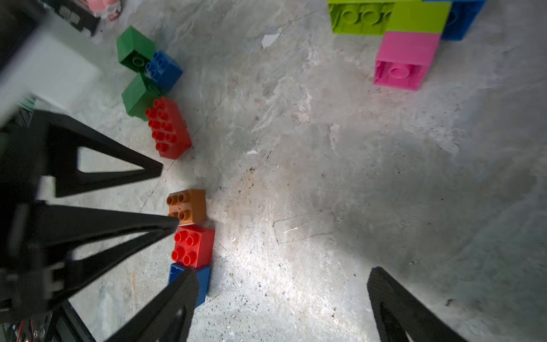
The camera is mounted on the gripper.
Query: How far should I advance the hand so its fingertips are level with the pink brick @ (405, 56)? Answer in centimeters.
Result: Roughly 8.2 centimeters.
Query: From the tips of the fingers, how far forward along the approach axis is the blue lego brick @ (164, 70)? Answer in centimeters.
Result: 19.8 centimeters in the pointing direction.
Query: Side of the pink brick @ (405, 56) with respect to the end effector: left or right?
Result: Should be right.
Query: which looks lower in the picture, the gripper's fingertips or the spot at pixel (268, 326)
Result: In the picture, the spot at pixel (268, 326) appears lower than the gripper's fingertips.
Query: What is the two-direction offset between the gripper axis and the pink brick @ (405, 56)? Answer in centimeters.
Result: The in-plane displacement from the gripper axis to the pink brick @ (405, 56) amounts to 8.2 centimeters to the right and 9.3 centimeters up.
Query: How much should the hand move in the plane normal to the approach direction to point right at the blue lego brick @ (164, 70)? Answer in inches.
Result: Go 5.6 inches to the left and 3.3 inches up.
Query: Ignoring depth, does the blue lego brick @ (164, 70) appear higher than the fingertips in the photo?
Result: Yes.
